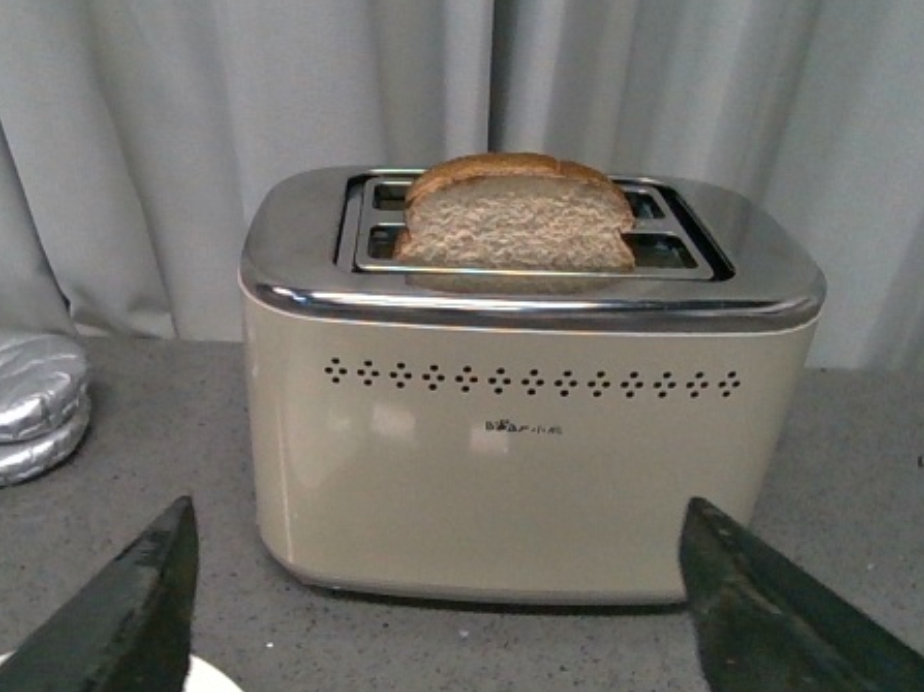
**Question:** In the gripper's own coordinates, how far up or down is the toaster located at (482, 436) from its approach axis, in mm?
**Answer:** 145 mm down

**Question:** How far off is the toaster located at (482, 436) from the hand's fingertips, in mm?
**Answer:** 257 mm

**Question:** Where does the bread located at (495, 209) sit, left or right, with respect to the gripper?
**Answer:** Right

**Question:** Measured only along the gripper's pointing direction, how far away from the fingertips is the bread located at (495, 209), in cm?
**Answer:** 25.4 cm

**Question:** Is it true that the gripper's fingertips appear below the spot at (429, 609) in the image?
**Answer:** No

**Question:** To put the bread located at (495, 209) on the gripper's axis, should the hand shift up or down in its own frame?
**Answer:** Down

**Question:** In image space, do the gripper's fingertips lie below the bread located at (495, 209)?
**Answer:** Yes

